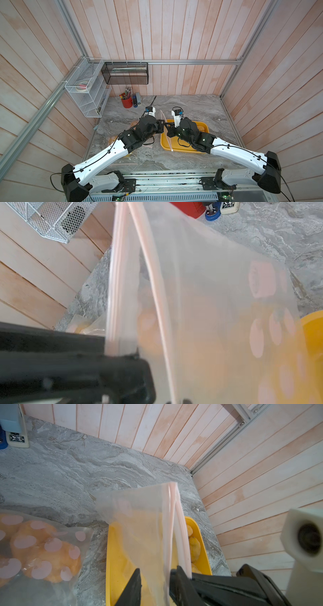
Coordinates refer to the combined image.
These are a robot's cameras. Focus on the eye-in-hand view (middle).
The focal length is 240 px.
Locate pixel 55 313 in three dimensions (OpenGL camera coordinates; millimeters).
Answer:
(-294, -23, -699)

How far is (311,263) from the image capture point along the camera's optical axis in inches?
14.62

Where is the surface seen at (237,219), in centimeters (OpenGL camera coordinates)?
(16.7, 17.3, -50.5)

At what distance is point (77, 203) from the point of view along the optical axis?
54.6 cm

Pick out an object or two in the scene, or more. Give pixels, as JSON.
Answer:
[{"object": "zipper bag", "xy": [222, 309]}]

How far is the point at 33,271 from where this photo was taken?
63.5cm

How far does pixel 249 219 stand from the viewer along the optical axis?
1.590 feet

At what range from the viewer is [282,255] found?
407 mm

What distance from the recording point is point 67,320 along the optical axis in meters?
0.630

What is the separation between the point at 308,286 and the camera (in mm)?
357

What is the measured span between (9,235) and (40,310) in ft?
0.624

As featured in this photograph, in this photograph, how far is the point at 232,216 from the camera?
0.518m
